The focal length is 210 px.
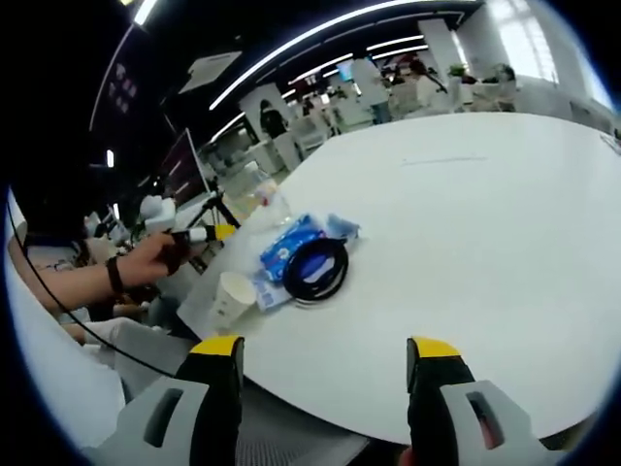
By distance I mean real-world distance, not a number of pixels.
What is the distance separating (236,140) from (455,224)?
5234 mm

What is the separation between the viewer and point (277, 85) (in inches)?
145.13

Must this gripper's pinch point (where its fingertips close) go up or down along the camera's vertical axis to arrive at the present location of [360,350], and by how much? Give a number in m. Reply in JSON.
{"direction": "down", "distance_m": 0.071}

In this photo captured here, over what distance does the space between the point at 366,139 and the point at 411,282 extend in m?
0.779

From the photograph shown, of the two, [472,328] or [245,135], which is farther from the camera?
[245,135]

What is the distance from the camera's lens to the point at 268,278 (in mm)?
357

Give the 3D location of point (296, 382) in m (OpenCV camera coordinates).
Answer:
(-0.028, 0.172, 0.210)

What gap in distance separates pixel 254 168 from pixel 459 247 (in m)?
0.450

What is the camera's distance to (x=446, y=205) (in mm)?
319

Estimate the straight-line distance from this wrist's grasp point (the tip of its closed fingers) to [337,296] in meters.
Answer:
0.163

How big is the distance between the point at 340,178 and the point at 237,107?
16.186 ft

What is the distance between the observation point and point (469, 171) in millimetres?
355

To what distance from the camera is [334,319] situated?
0.855 ft

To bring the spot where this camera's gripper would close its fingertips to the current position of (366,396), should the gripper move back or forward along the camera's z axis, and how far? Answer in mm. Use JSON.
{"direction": "forward", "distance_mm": 39}

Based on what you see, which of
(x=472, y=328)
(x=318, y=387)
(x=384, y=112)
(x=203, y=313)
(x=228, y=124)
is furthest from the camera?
(x=228, y=124)

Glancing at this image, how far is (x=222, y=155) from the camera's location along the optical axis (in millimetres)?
4429

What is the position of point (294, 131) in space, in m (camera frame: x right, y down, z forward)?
(-0.403, -1.786, 2.969)

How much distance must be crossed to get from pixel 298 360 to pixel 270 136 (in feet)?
11.595

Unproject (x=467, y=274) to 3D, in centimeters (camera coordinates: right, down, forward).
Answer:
(19.0, 4.2, 21.3)

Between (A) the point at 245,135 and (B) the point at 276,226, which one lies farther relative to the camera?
(A) the point at 245,135

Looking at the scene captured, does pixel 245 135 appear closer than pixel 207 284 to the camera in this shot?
No

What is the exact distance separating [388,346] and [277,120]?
356.6 centimetres

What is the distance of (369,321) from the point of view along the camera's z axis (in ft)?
0.773

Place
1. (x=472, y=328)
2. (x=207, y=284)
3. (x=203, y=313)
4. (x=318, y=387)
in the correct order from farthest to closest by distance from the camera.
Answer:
(x=207, y=284), (x=203, y=313), (x=318, y=387), (x=472, y=328)

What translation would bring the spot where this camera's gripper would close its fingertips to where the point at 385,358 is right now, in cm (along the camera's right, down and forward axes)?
(6.1, 7.2, 6.3)

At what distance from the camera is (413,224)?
0.324 meters

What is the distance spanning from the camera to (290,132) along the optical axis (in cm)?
301.8
